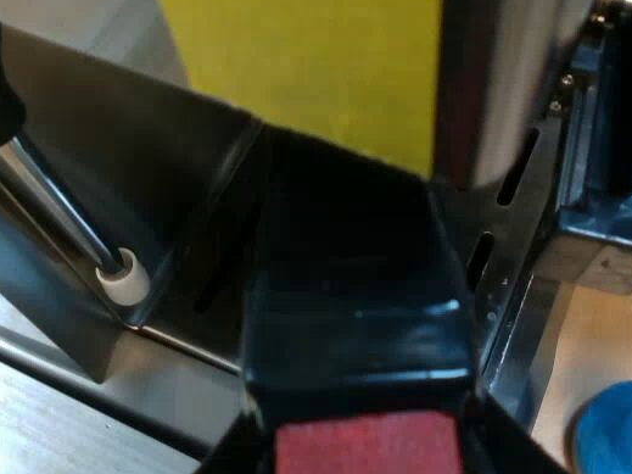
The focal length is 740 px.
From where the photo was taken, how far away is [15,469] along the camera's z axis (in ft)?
0.762

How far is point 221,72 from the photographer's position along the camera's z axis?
6.8 cm

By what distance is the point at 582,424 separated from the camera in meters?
0.266

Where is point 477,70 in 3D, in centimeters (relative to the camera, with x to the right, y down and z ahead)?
(1.2, -1.2, 5.3)

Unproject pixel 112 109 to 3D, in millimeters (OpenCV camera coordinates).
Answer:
(-56, -35, 206)

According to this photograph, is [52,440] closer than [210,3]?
No

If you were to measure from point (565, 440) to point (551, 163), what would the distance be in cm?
10.3

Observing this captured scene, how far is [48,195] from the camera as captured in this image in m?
0.176

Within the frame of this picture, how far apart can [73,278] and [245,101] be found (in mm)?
158

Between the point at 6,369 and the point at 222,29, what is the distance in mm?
218

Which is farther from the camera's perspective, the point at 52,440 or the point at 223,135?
the point at 223,135

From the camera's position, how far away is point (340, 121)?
0.065 m

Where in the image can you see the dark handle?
[353, 302]

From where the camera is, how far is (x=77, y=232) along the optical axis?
194 mm

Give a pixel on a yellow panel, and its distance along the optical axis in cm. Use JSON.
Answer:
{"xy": [305, 34], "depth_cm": 5.8}

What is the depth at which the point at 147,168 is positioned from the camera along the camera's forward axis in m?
0.230

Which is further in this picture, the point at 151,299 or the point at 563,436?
the point at 563,436

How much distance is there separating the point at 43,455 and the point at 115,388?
29 mm

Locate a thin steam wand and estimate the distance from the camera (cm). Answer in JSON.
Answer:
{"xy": [61, 211], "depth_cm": 18.4}

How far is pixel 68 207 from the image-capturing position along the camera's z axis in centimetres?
18.5

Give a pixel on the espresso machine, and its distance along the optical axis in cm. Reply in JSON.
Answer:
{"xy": [512, 59], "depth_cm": 5.3}
